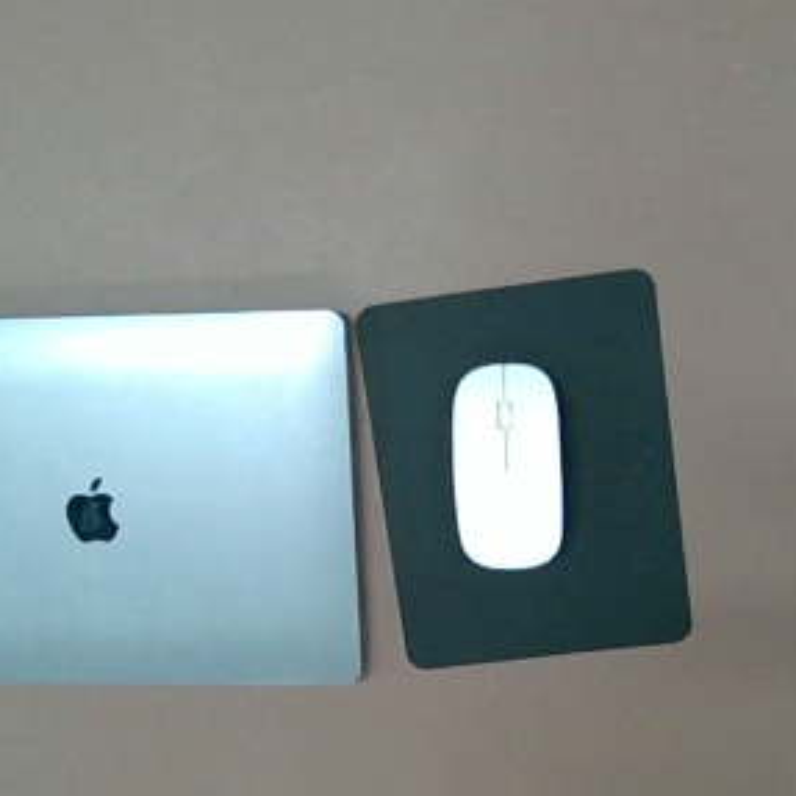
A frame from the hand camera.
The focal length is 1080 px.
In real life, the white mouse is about 4 inches long.
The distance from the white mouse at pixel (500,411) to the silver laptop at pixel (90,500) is 9 inches.
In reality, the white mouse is 2 inches wide.
